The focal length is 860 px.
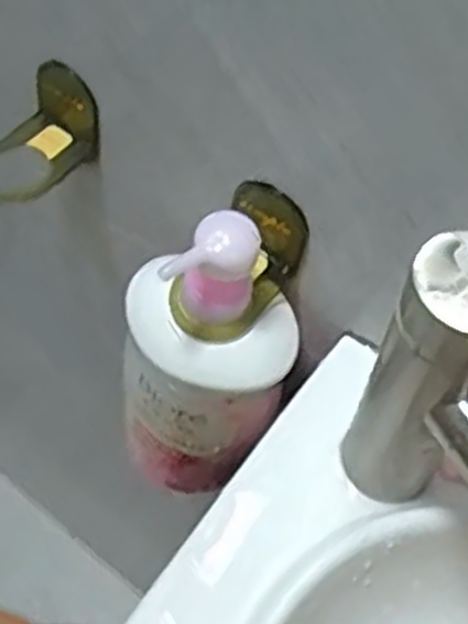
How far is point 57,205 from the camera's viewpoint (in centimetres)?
58.8

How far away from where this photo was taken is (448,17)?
0.977 ft

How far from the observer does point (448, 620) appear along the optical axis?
459 mm

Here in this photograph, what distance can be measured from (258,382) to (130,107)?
167 millimetres

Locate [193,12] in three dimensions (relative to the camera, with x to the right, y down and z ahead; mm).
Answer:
(-19, -138, 385)

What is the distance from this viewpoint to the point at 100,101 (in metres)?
0.484

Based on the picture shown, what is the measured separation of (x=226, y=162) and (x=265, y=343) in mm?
99

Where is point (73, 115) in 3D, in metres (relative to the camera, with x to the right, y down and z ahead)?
(-0.101, -0.123, 0.527)

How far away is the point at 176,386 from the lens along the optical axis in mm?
471

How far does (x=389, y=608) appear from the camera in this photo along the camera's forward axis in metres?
0.454

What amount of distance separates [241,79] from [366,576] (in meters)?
0.242

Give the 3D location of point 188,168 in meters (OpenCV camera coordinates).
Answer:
(-0.026, -0.081, 0.481)

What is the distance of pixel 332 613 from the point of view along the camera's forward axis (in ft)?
1.422

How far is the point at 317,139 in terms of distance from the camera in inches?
15.39

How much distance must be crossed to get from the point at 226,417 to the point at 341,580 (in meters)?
0.113

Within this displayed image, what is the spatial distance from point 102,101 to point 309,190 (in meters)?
0.140

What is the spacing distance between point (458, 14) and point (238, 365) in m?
0.223

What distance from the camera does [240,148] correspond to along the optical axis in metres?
0.434
